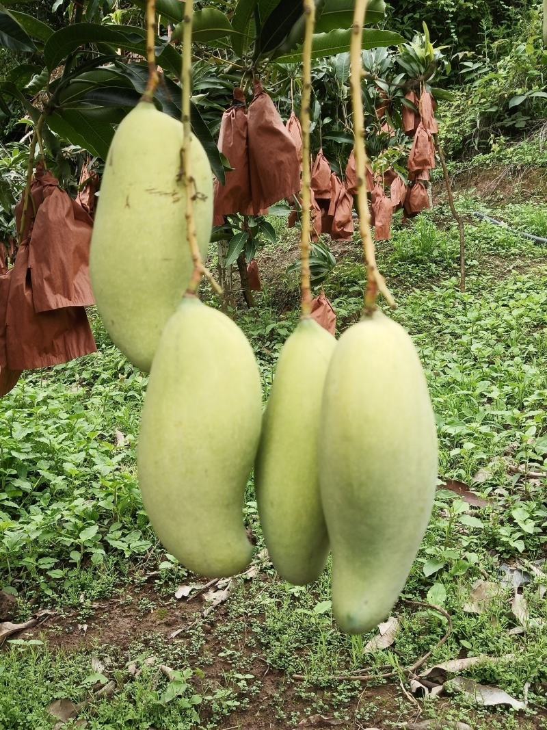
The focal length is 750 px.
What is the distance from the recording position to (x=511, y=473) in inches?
113

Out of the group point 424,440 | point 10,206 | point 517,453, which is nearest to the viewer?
point 424,440

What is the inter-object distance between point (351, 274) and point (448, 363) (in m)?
1.95

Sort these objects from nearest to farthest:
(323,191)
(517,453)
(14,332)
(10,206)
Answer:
(14,332)
(10,206)
(517,453)
(323,191)

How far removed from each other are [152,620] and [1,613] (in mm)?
502

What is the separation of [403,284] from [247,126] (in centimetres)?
380

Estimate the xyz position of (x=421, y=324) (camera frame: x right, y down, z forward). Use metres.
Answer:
(0.90, -0.24, 4.57)

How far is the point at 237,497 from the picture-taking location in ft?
1.82

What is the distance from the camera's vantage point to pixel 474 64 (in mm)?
8773

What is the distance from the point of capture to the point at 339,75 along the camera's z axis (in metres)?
4.65

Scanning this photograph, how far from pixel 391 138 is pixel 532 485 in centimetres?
355

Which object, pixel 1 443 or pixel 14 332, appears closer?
pixel 14 332

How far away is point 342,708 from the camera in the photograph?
2047 millimetres

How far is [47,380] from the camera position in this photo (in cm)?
466

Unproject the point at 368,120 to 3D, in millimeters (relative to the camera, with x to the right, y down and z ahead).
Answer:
(675, -1726, 5332)

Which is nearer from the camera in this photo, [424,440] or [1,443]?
[424,440]

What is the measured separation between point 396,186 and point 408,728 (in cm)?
360

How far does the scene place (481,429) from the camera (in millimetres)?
3004

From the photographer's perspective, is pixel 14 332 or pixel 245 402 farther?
pixel 14 332

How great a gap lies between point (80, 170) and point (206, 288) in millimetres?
1410

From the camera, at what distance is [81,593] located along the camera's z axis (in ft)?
8.39

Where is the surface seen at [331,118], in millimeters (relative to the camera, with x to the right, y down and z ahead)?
(380, -1620, 4961)

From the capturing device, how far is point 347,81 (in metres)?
4.92
